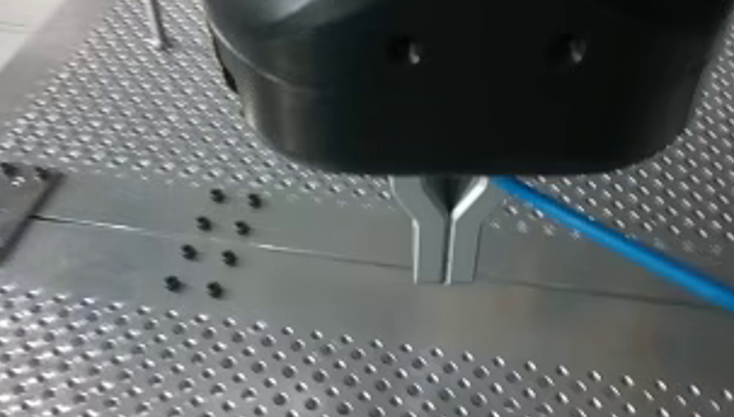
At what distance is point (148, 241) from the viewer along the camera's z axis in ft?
1.791

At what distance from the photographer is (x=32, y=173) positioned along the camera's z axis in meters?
0.593

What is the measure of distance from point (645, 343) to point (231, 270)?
0.287m

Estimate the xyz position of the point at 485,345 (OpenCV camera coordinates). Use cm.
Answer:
(7.7, 8.9, 47.5)

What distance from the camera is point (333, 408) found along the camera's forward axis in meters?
0.445

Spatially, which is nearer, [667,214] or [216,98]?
[667,214]

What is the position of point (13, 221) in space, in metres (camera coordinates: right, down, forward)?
(-0.262, 0.010, 0.557)

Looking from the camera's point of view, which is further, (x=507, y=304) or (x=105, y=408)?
(x=507, y=304)

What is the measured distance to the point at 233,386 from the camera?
1.502 ft

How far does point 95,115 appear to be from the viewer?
2.144 feet

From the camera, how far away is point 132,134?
0.635 meters

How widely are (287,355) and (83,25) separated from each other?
1.505ft

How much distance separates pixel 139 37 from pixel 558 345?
508 millimetres

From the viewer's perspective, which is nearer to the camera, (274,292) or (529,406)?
(529,406)

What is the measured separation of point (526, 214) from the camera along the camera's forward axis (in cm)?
56.0

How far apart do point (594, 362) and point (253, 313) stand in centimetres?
22.7

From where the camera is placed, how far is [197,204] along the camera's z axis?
0.573m
